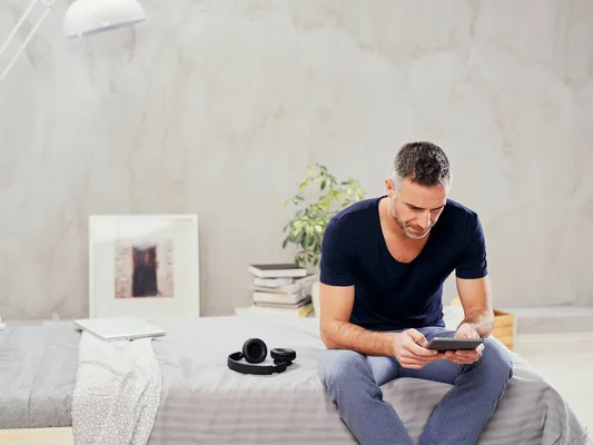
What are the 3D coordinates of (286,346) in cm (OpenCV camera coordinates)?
(-3, 41, 279)

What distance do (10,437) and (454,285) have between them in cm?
268

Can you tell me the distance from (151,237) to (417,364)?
81.7 inches

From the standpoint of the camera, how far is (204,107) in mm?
4136

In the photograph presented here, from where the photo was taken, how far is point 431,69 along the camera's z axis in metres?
4.36

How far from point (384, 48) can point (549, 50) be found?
0.93 meters

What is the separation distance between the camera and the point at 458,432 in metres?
2.22

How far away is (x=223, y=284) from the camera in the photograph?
4250 millimetres

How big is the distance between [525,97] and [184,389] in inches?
113

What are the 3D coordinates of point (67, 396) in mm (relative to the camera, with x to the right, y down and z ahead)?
(-621, 472, 2291)

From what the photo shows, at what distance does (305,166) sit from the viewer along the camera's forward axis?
4266 millimetres

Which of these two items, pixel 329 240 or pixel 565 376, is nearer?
pixel 329 240

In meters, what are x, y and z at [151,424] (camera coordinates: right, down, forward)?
(-0.39, 0.54, 2.28)

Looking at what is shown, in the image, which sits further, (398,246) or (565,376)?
(565,376)

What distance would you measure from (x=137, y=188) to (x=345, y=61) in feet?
3.98

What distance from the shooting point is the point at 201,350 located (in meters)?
2.72

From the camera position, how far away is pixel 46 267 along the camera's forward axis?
4058mm

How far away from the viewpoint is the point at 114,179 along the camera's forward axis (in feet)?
13.4

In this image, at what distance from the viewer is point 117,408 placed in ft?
7.41

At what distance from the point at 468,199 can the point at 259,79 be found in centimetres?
128
